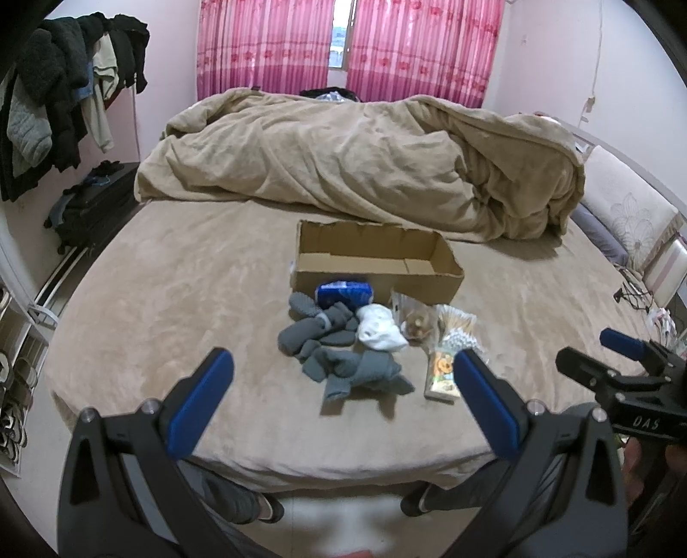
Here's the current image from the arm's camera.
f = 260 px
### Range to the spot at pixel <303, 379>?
30.0 cm.

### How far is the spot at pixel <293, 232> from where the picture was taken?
50.9 cm.

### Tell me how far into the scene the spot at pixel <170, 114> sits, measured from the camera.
167.4 cm.

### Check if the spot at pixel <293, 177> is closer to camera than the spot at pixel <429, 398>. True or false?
False.

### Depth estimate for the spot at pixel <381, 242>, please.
45.6 cm.

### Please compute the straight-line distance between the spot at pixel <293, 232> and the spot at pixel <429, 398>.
38.3 cm.

